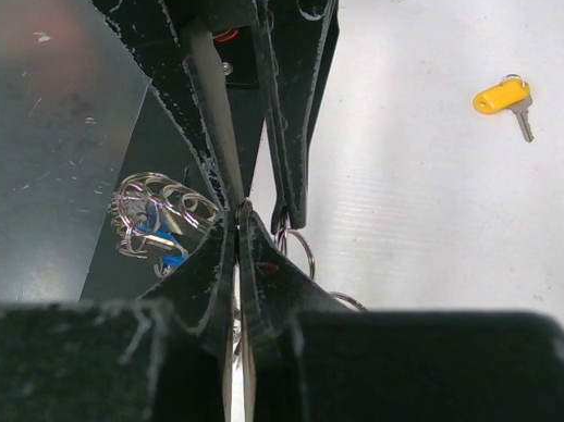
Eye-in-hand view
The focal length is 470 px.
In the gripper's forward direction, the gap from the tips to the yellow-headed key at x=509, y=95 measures 22 cm.
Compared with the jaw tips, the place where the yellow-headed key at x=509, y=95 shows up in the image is higher.
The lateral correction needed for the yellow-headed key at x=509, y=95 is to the right.
